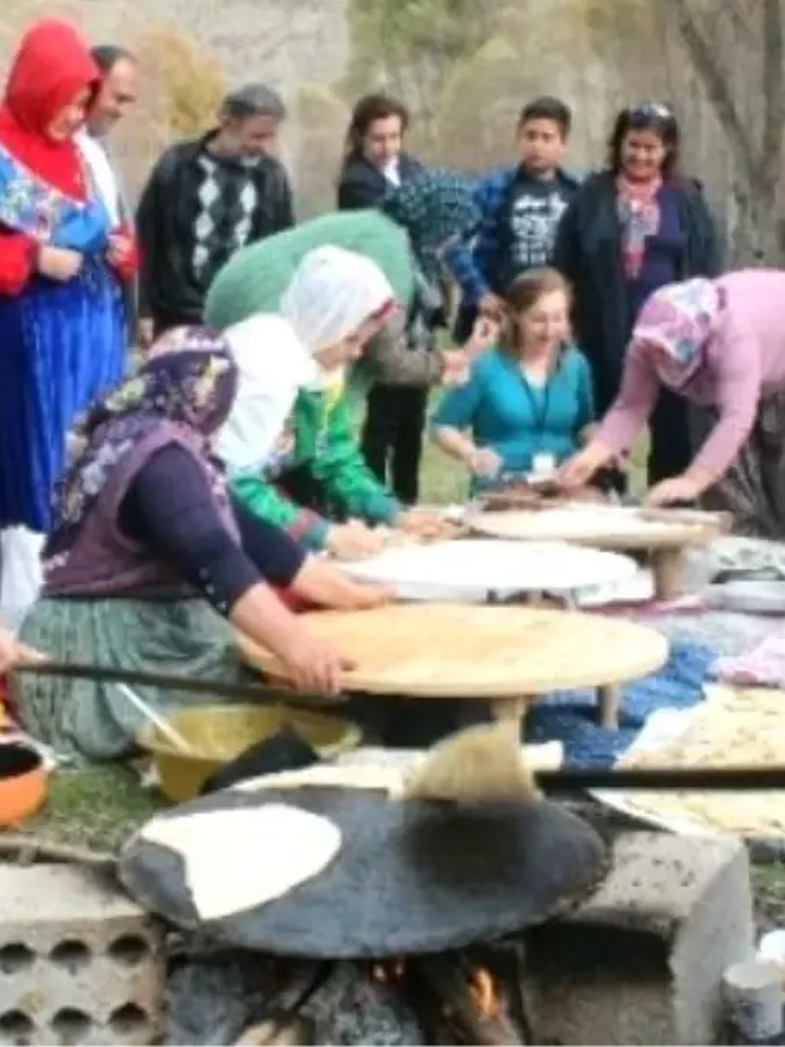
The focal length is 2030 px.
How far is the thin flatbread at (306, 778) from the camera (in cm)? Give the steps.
Opposite edges: (232, 786), (401, 790)
Real span: about 27.0 cm
Apparent span = sqrt((401 - 232)^2 + (790 - 786)^2) = 169 px
Distance from the camera = focal length * real span / apparent span = 2030 * 27.0 / 169 = 324.3 cm
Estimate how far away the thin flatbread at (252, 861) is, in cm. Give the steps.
Opposite edges: (143, 840), (327, 817)
Real span: about 26.1 cm
Apparent span = sqrt((327 - 143)^2 + (840 - 817)^2) = 185 px
Distance from the camera = focal length * real span / apparent span = 2030 * 26.1 / 185 = 286.4 cm
